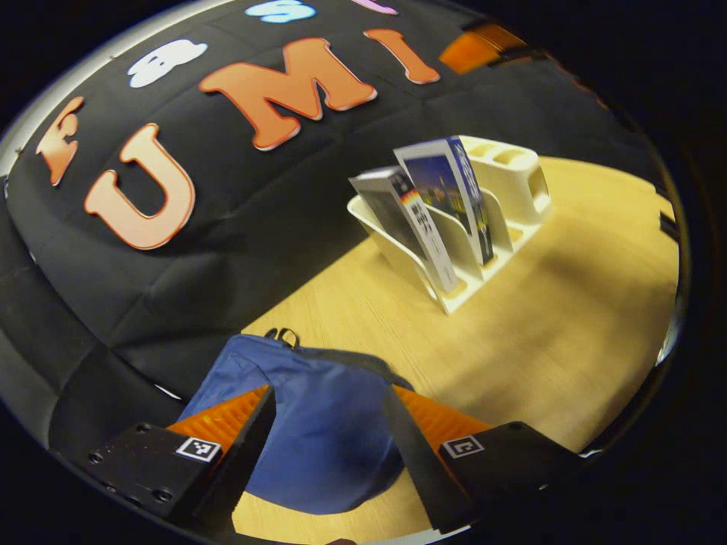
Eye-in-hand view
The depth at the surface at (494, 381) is 0.252 metres.
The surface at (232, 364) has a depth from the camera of 0.374 metres.
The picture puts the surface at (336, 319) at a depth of 0.522 metres.
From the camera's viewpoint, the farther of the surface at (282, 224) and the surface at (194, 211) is the surface at (282, 224).
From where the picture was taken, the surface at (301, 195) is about 0.564 metres away.
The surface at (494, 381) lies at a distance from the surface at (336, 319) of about 0.359 metres.
